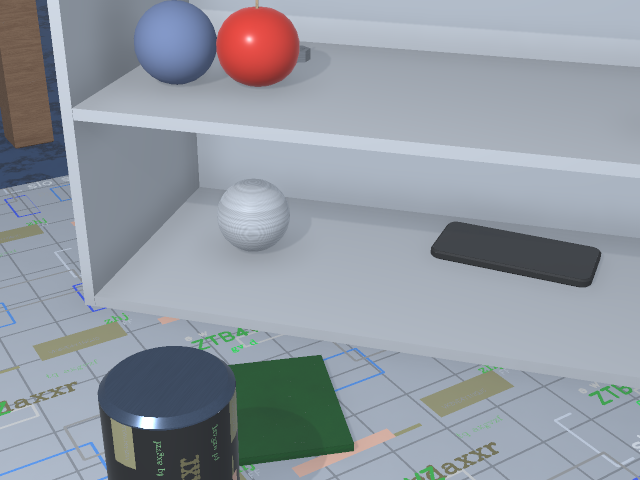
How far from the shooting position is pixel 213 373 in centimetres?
50.0

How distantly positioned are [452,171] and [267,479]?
0.414 m

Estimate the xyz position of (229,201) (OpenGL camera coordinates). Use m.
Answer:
(-0.081, 0.034, -0.814)

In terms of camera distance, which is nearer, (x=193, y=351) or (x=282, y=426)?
(x=193, y=351)

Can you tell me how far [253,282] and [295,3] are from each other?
271 mm

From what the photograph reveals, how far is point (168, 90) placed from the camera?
737 mm

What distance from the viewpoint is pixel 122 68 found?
2.524ft

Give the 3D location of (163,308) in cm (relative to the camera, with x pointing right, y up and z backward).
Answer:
(-13.0, -5.7, -75.7)

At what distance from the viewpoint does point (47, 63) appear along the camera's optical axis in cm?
375.2

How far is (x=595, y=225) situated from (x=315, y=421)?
0.395 m

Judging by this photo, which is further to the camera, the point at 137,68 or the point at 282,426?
the point at 137,68

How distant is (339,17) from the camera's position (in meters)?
0.858

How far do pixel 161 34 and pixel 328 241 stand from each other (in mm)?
260

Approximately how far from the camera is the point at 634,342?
714 mm

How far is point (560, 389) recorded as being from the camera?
674mm

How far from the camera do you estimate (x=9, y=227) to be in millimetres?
908

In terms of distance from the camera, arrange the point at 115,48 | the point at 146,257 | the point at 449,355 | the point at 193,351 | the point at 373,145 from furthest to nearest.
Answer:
1. the point at 146,257
2. the point at 115,48
3. the point at 449,355
4. the point at 373,145
5. the point at 193,351
